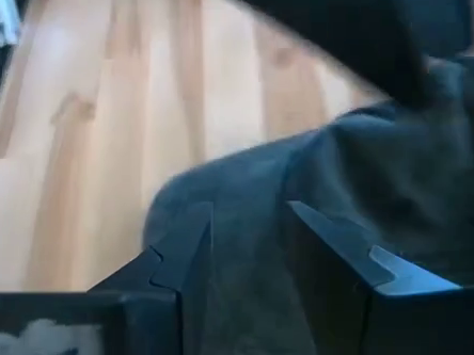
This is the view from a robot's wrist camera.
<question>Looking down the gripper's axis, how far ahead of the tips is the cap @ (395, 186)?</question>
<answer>8cm</answer>
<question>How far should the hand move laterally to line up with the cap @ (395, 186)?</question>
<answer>9cm to the right</answer>
